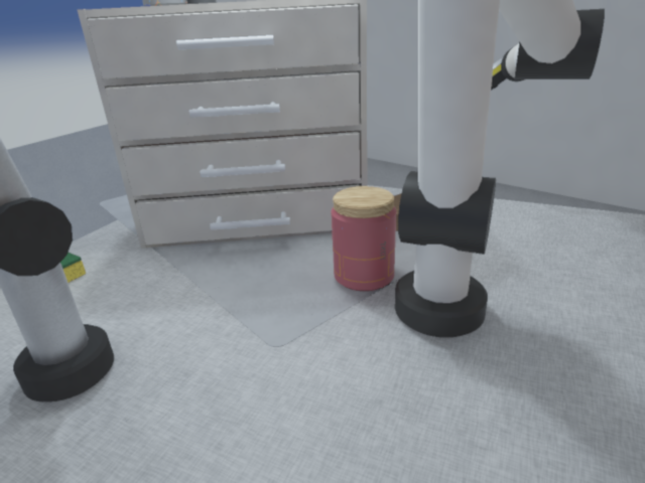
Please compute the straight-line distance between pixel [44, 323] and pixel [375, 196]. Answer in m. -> around 0.388 m
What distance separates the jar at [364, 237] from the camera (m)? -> around 0.544 m
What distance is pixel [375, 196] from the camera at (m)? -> around 0.561 m
